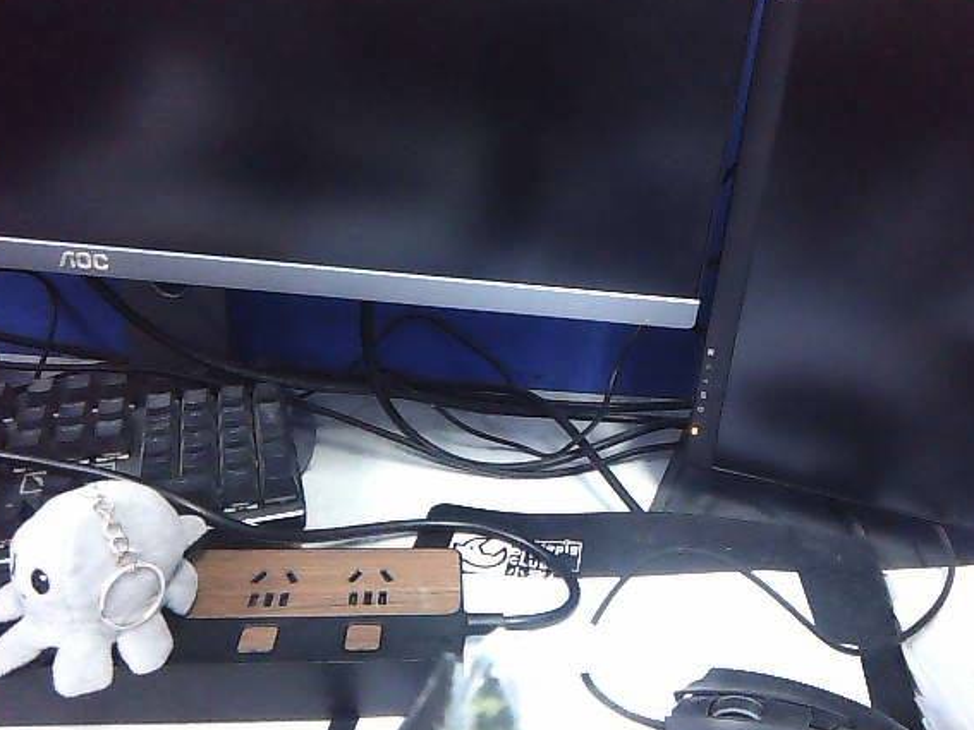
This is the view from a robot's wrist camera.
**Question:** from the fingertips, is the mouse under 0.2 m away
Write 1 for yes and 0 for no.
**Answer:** 0

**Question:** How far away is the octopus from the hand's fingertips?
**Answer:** about 0.251 m

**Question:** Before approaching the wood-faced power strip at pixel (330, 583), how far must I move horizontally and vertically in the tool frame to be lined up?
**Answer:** 0.088 m to the left / 0.189 m down

